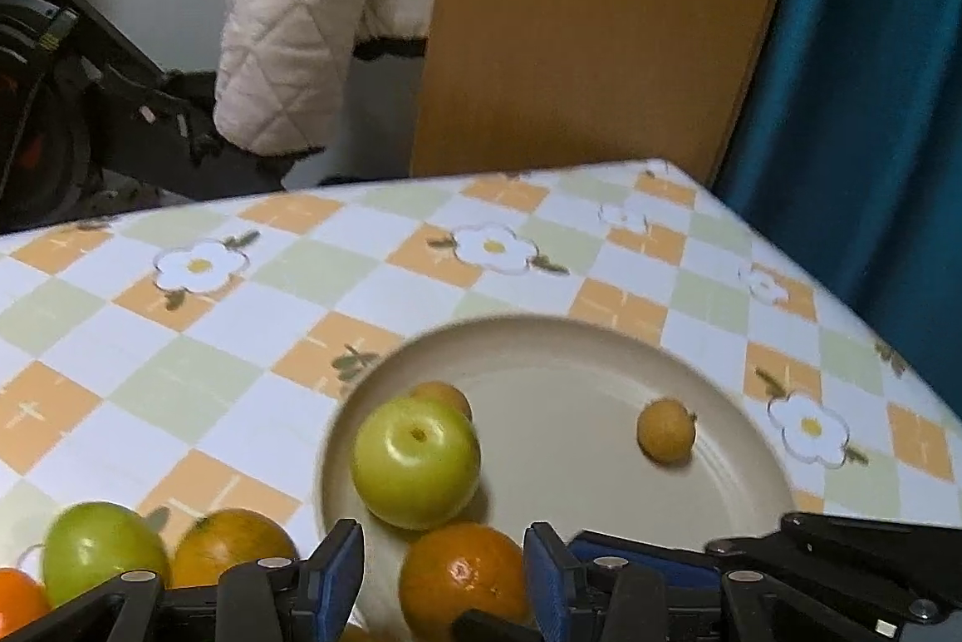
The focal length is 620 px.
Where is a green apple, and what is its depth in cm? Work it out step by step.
Location: (414, 451)
Endpoints: (406, 529), (425, 399)
Size in the image = √((425 - 406)² + (529 - 399)²) = 131 px
Physical size ≈ 4.5 cm
Depth = focal length · physical size / size in the image = 620 · 4.5 / 131 = 21.3 cm
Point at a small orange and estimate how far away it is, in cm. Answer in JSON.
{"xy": [4, 601], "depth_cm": 15.0}
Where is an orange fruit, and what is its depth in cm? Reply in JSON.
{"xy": [221, 540], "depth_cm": 17.5}
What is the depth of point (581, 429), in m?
0.271
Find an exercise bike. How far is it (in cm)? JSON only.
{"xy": [41, 98], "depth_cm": 83.2}
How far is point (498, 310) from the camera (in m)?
0.335
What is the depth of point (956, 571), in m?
0.113
